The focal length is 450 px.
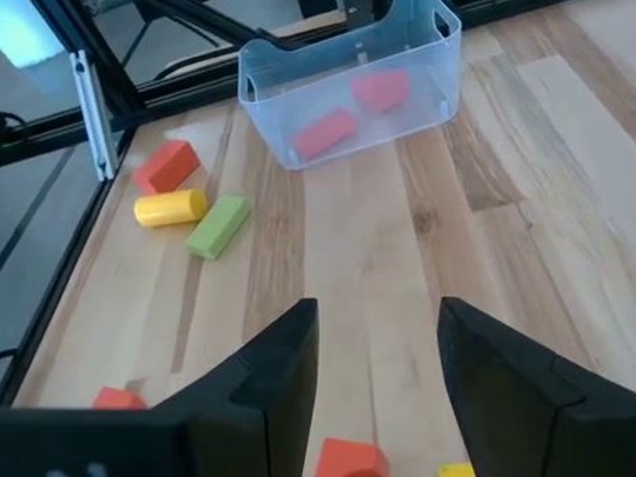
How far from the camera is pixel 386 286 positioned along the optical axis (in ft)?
1.007

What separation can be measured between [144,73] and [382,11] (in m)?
0.358

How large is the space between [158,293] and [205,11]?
0.322 meters

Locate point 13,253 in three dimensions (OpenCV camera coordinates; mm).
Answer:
(-1315, 66, 1973)

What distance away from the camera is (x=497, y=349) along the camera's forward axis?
0.074 m

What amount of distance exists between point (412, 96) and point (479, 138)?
6.8 centimetres

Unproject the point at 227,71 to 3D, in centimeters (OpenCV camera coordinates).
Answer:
(-11.7, -21.7, 58.6)

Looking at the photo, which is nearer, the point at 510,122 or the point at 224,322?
the point at 224,322

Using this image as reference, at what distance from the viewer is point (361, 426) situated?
0.249 meters

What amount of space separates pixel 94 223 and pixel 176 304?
179 mm

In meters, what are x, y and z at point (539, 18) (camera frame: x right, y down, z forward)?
(0.243, -0.241, 0.477)

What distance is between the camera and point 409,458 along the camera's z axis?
0.754 ft

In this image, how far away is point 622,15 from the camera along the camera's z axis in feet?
1.422

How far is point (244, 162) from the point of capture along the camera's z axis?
46.2 cm

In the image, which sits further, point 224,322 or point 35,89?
point 35,89

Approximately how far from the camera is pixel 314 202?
0.387 metres

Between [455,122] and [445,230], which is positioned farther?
[455,122]

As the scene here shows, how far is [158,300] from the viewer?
0.367 meters

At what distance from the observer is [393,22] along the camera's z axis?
1.543ft

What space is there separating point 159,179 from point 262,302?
19.6 centimetres

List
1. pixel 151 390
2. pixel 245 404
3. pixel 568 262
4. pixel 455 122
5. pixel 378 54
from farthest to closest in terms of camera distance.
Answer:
pixel 378 54
pixel 455 122
pixel 151 390
pixel 568 262
pixel 245 404

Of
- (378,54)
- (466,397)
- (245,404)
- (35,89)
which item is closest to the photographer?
(245,404)

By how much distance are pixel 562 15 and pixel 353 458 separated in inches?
19.43
